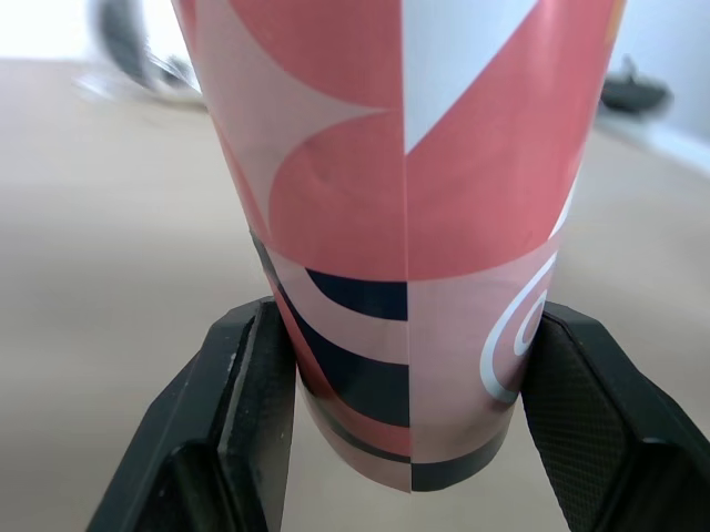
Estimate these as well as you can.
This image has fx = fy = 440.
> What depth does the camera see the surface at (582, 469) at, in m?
0.066
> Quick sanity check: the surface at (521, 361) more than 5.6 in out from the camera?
nope
